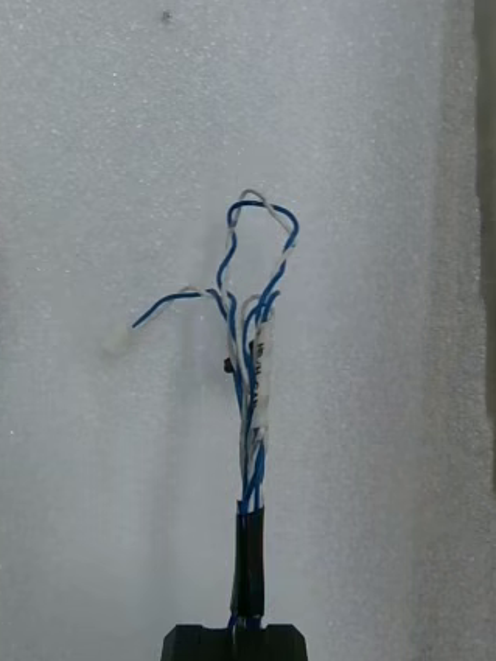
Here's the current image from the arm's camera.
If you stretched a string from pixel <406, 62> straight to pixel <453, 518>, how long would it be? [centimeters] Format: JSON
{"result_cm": 11.9}
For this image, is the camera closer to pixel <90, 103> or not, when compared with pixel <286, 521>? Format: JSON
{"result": true}
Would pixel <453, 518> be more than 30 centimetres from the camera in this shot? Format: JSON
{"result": false}
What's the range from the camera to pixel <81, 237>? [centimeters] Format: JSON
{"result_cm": 14.0}
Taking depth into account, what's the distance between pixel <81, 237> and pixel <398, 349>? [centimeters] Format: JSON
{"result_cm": 8.6}
